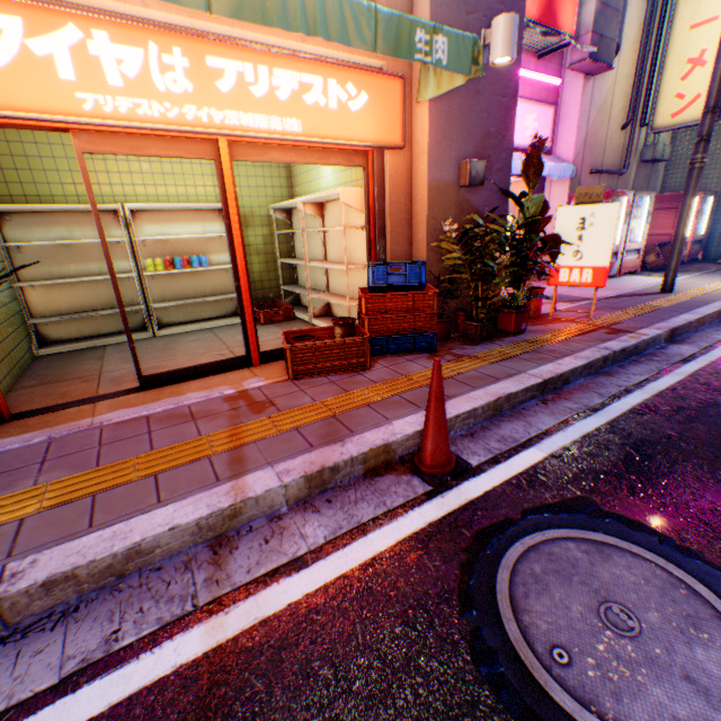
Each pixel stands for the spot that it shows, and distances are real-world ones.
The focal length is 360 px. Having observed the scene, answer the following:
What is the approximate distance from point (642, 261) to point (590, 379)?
30.6 ft

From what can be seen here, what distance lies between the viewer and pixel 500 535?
210 centimetres

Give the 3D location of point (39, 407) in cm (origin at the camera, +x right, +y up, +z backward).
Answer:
(-316, -46, -355)

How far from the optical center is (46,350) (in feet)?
17.2

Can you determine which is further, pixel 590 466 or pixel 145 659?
pixel 590 466

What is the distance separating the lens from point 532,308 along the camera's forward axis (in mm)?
5895

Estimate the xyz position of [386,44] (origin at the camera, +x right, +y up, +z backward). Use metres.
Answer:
(0.22, 2.68, -3.06)

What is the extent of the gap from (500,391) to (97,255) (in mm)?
6105

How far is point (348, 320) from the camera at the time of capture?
14.2ft

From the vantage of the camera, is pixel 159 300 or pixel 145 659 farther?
pixel 159 300

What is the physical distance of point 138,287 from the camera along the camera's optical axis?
595 centimetres

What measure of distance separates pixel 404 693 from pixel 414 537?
762 mm

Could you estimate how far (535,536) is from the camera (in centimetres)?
208

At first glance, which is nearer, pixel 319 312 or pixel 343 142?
pixel 343 142

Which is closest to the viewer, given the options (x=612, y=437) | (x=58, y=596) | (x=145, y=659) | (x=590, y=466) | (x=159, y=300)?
(x=145, y=659)

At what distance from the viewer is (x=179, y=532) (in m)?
2.01

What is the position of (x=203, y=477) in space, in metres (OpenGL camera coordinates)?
(-1.04, -0.78, -2.40)

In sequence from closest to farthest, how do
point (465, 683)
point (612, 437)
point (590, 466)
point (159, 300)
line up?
point (465, 683)
point (590, 466)
point (612, 437)
point (159, 300)

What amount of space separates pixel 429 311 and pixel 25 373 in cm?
509

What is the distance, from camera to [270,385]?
379cm

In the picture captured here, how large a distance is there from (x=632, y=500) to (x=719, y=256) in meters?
14.4

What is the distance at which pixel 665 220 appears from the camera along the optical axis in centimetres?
1088

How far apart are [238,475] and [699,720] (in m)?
2.36
